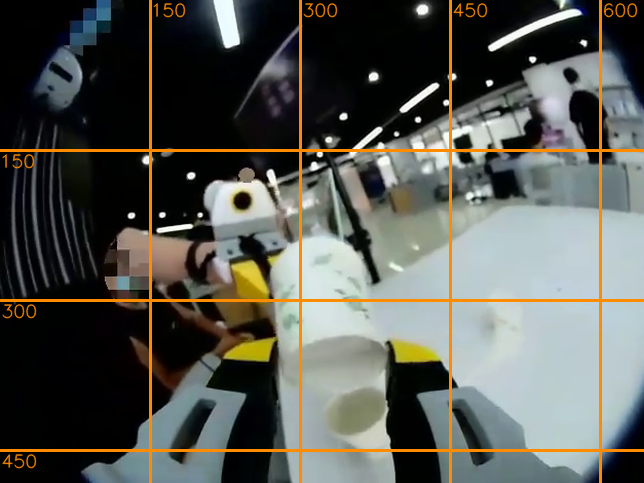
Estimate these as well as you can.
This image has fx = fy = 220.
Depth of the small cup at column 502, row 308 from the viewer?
roughly 0.8 feet
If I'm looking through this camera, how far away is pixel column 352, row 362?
roughly 0.3 feet
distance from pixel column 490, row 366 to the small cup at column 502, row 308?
roughly 0.3 feet
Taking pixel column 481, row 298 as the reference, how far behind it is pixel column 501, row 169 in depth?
roughly 8.8 feet
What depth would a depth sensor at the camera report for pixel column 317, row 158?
roughly 18.6 feet
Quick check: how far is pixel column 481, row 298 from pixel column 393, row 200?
roughly 16.8 feet
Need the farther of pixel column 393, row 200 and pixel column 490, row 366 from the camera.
pixel column 393, row 200
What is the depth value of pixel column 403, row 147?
roughly 16.0 feet
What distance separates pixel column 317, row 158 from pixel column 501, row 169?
roughly 15.0 feet
